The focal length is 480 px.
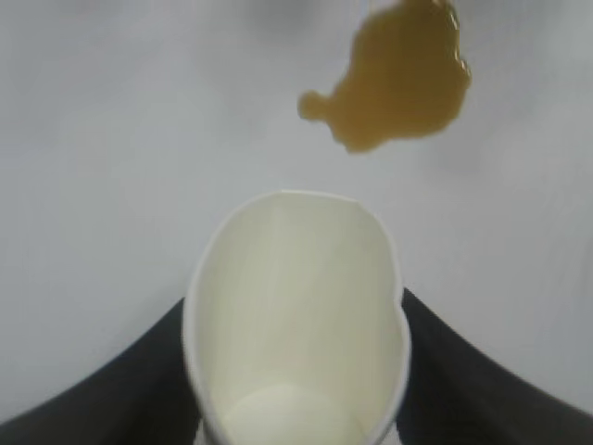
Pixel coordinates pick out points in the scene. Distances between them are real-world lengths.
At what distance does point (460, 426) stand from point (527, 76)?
19.5 centimetres

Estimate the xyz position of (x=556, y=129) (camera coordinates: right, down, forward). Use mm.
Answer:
(119, -38, 225)

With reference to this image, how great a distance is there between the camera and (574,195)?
22.4 centimetres

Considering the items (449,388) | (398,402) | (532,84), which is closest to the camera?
(449,388)

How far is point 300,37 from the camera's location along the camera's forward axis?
0.237 meters

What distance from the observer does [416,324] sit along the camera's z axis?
3.89 inches

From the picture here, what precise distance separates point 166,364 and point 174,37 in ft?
0.673

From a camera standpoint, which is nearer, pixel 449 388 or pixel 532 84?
pixel 449 388

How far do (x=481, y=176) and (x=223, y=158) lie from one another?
12.8 centimetres

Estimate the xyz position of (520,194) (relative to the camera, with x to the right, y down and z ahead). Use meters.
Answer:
(0.104, -0.008, 0.231)

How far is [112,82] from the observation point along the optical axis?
250mm

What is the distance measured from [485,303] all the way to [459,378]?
0.170 m

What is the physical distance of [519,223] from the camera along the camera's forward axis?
0.231 m

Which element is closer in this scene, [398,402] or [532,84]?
[398,402]

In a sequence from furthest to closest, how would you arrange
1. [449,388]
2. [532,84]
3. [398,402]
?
[532,84], [398,402], [449,388]

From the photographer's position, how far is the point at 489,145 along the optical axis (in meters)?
0.233

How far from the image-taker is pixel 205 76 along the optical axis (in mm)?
245

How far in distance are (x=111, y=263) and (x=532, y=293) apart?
20.8 cm

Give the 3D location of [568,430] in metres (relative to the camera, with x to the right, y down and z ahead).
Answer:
(0.035, 0.029, 0.063)

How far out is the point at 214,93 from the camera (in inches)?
9.62

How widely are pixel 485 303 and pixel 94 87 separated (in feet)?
0.745

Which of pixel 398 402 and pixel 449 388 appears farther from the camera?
pixel 398 402

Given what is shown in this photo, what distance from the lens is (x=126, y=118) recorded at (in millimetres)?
248
